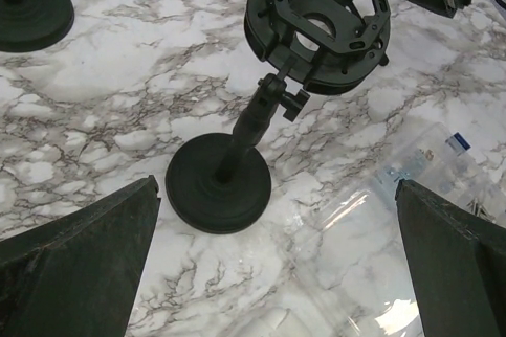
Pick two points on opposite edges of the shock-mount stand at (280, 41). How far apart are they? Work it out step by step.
True size: about 8.8 cm
Edge pixels: (246, 13), (342, 93)
Apparent size = sqrt((342 - 246)^2 + (93 - 13)^2) = 125 px
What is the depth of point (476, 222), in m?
0.101
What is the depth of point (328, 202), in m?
0.471
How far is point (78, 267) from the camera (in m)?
0.096
